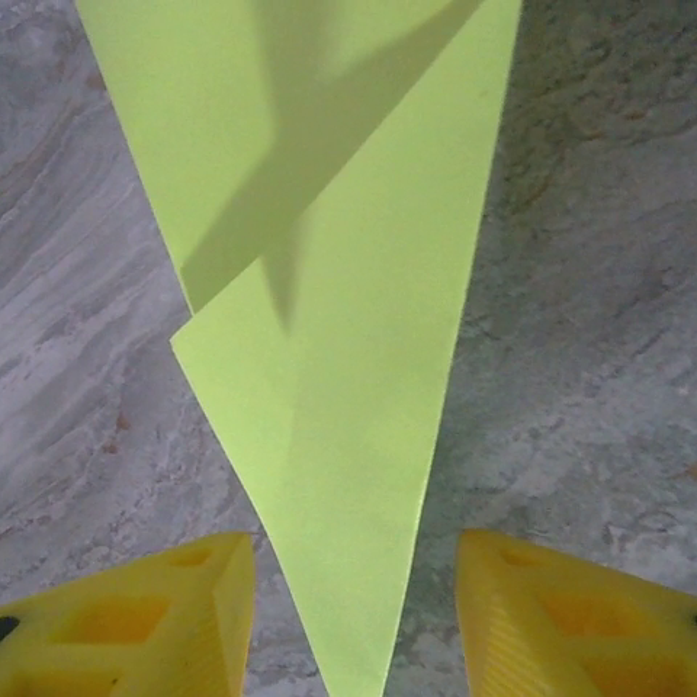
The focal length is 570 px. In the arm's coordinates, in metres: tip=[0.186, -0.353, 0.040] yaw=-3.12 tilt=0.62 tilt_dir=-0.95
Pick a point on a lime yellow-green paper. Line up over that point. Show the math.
Lime yellow-green paper: at (312, 137)
Where the gripper would land: (388, 535)
Offset right in the image ≈ -0.012 m
Offset up in the image ≈ 0.078 m
Image right, in the arm's axes = (cos(yaw), sin(yaw)) = (cos(-3.12), sin(-3.12)) = (-1.000, -0.022)
Image up, in the arm's axes = (-sin(yaw), cos(yaw)) = (0.022, -1.000)
Move = offset right × image right + offset up × image up = -0.012 × (-1.000, -0.022) + 0.078 × (0.022, -1.000) = (0.014, -0.078) m
Goal = tip + move = (0.186, -0.353) + (0.014, -0.078) = (0.200, -0.431) m
Distance to move = √(0.014² + (-0.078)²) = 0.079 m
Lined up before moving (within 0.02 m)? 0.079 ≥ 0.02, so no
